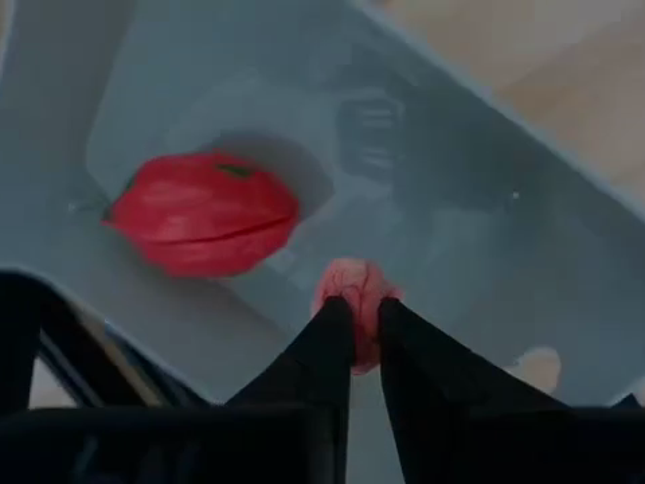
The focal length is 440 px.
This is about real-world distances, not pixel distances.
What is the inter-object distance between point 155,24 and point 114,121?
47 millimetres

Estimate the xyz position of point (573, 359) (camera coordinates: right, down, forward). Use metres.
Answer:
(0.105, 0.049, 0.180)

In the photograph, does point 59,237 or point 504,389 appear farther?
point 59,237

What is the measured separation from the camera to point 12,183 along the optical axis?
16.9 cm

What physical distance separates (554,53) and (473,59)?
2.5 centimetres

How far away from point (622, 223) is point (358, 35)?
118 millimetres

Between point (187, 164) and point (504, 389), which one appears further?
point (187, 164)

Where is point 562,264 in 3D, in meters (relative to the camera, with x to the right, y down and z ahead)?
(0.093, 0.009, 0.167)

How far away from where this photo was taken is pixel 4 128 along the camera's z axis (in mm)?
161

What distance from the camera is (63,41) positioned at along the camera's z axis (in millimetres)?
169

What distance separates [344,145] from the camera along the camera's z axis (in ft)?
0.570

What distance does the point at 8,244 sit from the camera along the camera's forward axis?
0.533 feet

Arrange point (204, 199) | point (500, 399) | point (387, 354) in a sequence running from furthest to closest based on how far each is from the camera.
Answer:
point (204, 199) > point (387, 354) > point (500, 399)

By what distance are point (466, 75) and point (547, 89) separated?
1.06 inches

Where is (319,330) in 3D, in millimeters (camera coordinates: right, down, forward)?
(-1, 17, 85)

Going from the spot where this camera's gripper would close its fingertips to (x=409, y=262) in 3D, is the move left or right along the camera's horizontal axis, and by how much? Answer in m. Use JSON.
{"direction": "right", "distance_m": 0.026}

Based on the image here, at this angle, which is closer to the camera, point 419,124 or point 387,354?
point 387,354

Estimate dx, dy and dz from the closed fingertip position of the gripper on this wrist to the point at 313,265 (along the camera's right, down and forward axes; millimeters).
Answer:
(-14, -9, 88)

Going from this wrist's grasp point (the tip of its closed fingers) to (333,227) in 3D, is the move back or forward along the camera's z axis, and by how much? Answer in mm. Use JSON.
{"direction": "forward", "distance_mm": 79}

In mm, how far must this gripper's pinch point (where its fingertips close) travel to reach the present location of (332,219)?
83

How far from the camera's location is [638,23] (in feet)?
0.439

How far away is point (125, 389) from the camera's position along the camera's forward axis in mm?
240

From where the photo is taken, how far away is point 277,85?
17.2 centimetres

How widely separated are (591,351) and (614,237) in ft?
0.164

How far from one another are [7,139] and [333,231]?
0.432 ft

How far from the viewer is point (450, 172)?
166 mm

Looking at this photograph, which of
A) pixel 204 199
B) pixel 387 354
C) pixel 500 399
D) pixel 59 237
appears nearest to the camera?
pixel 500 399
